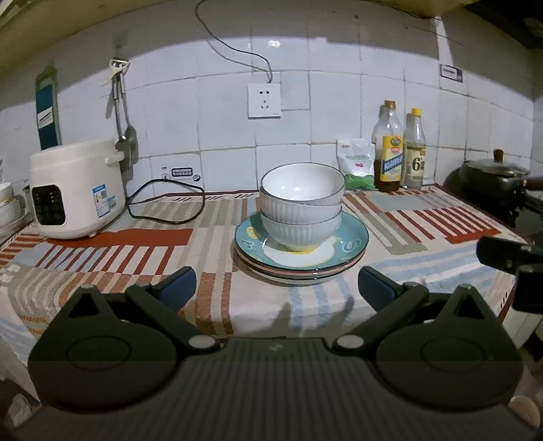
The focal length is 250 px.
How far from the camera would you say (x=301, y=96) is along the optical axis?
2.042ft

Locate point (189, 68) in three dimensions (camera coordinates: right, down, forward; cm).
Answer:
(-22.2, -37.1, 56.4)

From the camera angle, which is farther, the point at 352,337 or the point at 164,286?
the point at 164,286

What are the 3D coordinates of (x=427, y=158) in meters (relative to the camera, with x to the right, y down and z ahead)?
(0.506, -0.169, 0.717)

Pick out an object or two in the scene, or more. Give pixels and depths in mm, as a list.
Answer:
- plates [303,256]: 357 mm
- rice cooker [75,190]: 397 mm

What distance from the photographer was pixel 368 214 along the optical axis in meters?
0.531

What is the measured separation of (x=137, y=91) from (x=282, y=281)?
62.0 centimetres

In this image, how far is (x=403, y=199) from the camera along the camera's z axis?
0.610 meters

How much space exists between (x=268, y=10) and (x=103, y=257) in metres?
0.704

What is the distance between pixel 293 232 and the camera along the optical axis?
0.327m

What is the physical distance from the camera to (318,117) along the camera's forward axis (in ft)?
2.124

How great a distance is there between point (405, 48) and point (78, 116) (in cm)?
101.6

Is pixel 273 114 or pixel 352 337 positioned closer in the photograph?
pixel 352 337

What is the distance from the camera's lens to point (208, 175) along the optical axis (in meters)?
0.679

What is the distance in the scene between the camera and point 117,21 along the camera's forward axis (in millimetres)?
470

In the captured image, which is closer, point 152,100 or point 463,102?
point 152,100

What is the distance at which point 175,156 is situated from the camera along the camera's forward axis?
650 mm

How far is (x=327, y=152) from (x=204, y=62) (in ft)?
1.372
